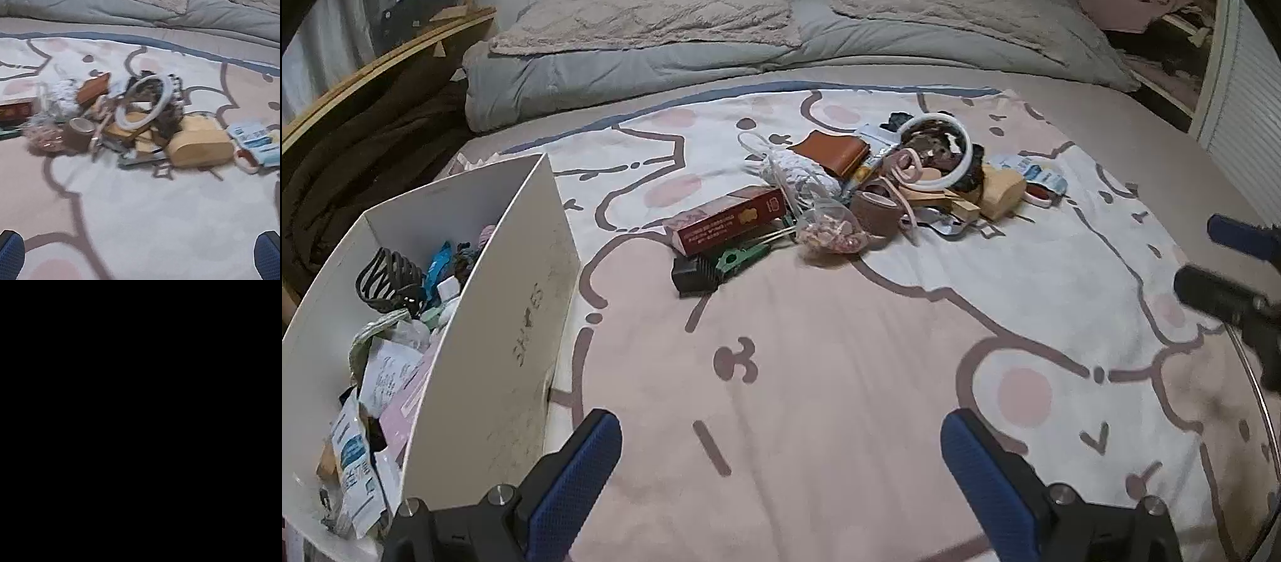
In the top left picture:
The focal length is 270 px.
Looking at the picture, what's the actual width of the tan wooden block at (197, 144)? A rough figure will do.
I'd put it at 43 millimeters.

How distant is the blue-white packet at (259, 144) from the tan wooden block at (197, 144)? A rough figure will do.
It's about 102 millimeters.

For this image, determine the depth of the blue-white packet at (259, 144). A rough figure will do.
The blue-white packet at (259, 144) sits about 343 millimeters away.

